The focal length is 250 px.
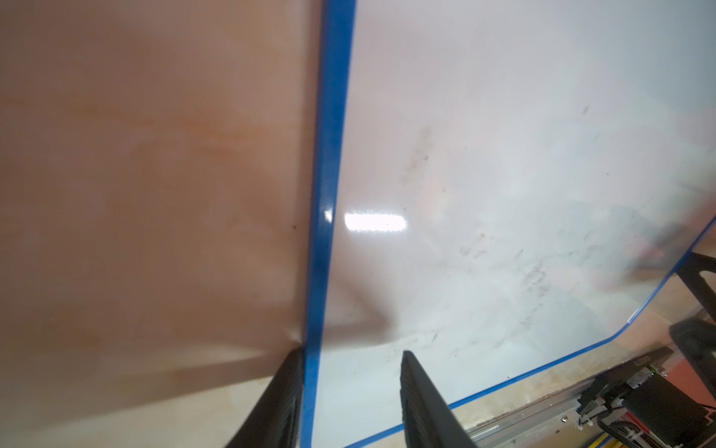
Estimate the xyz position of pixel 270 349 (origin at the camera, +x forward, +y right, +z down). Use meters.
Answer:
(0.089, -0.030, 0.043)

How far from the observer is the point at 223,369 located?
86mm

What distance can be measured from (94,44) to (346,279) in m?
0.07

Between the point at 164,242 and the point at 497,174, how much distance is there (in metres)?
0.10

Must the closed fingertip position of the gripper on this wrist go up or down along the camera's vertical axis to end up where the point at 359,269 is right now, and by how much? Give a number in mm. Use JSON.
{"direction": "up", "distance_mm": 35}

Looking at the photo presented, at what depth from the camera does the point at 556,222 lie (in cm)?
10.8

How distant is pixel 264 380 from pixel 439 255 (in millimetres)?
80

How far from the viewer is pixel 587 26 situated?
0.232 feet

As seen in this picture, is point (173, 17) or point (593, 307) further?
point (593, 307)

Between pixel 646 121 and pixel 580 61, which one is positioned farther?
pixel 646 121

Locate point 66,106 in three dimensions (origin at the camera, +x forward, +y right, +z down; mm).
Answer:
(44, -51, -18)

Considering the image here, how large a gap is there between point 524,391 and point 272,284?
260 mm

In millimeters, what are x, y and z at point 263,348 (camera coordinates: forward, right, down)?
(88, -32, 42)

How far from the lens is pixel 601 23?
72 millimetres

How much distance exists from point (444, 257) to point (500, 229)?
0.080 feet

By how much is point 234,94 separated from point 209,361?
7.8 cm

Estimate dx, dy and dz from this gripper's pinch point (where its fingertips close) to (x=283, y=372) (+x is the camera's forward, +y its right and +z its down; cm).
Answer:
(-1.6, -2.3, -0.5)

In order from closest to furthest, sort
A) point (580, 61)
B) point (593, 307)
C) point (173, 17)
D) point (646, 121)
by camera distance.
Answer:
point (173, 17) → point (580, 61) → point (646, 121) → point (593, 307)

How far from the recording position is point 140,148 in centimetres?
5.0

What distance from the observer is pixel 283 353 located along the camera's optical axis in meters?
0.09

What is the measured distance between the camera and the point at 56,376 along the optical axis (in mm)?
67

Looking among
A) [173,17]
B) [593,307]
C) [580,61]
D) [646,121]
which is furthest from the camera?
[593,307]

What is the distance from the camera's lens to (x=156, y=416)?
0.279 feet

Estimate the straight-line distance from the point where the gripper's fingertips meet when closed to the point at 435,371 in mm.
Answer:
68

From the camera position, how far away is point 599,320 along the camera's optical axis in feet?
0.64

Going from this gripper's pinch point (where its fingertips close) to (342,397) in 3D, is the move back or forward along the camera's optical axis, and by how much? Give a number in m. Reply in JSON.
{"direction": "forward", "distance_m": 0.023}

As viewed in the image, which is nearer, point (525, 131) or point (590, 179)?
point (525, 131)
